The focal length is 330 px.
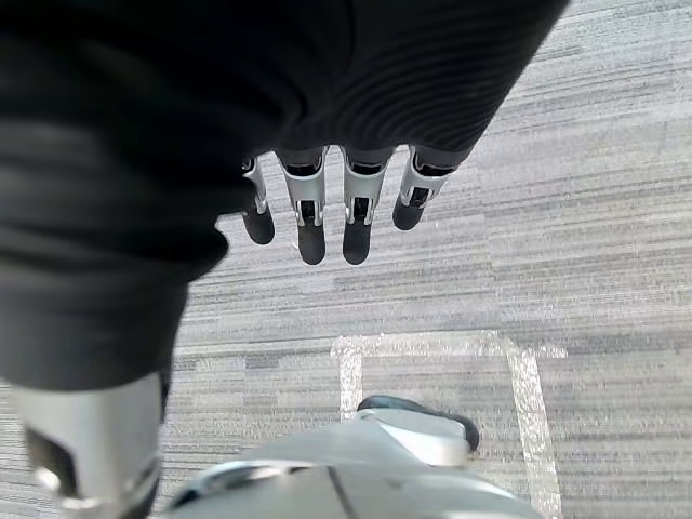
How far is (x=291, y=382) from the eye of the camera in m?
0.554

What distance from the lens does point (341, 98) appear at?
6.8 cm

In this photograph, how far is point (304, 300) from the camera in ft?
1.935

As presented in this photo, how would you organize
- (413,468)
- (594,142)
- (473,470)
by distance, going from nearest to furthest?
(413,468)
(473,470)
(594,142)

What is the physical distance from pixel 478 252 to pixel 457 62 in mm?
505

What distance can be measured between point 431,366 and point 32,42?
0.523m

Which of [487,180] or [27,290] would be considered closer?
[27,290]

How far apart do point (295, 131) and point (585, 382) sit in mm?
533

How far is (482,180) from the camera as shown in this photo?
550mm

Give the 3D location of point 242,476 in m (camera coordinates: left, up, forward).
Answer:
(0.053, -0.116, 0.183)

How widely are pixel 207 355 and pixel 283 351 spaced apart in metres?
0.158

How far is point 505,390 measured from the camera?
1.514 feet

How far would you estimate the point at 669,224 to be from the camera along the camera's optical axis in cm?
45.5

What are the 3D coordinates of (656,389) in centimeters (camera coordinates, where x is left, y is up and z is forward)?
(-41.3, -15.4, 41.3)

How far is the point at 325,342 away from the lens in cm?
55.6

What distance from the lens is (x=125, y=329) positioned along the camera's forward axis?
5.5 cm

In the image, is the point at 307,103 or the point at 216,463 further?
the point at 216,463

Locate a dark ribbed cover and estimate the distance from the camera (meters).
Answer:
(162, 129), 0.051 meters
